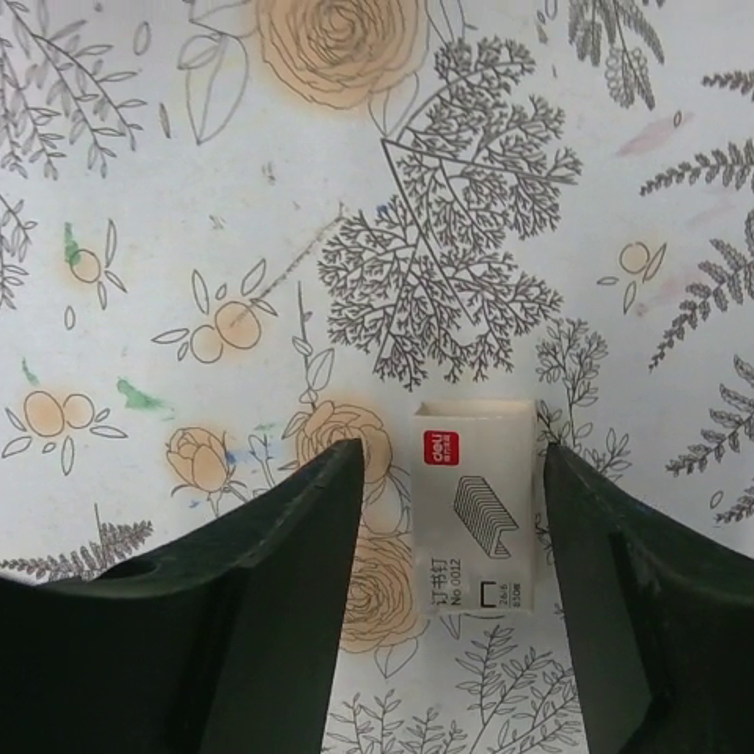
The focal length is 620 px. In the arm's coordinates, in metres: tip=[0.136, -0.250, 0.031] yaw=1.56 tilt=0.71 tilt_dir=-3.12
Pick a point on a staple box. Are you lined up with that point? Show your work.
Staple box: pixel (472, 511)
Spot straight below the gripper: (453, 457)
Error right in the picture: about 0.005 m
Error up in the picture: about -0.013 m
Picture right, in the arm's axes = (cos(yaw), sin(yaw)) = (cos(1.56), sin(1.56)) = (0.011, 1.000)
Picture up, in the arm's axes = (-sin(yaw), cos(yaw)) = (-1.000, 0.011)
Move = error right * picture right + error up * picture up = 0.005 * (0.011, 1.000) + (-0.013) * (-1.000, 0.011) = (0.013, 0.005) m
Target = tip + move = (0.136, -0.250) + (0.013, 0.005) = (0.149, -0.245) m
Length of the move = sqrt(0.013^2 + 0.005^2) = 0.014 m
Lined up (within 0.02 m)? 0.014 < 0.02, so yes
